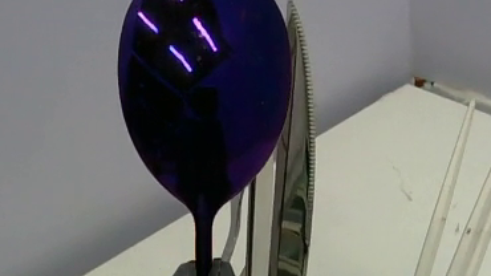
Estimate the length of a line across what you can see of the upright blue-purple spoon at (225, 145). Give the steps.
True span ≈ 3.1 cm
Edges: (138, 151), (276, 142)
Span in pixels = √((276 - 138)² + (151 - 142)²) = 138 px
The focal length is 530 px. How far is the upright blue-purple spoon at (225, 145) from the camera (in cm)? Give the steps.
Distance from the camera = focal length × true span / span in pixels = 530 × 3.1 / 138 = 11.9 cm
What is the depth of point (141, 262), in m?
0.446
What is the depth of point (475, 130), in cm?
46.9
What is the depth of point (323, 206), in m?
0.441
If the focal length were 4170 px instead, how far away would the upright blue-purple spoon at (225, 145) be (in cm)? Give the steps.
Distance from the camera = focal length × true span / span in pixels = 4170 × 3.1 / 138 = 93.7 cm
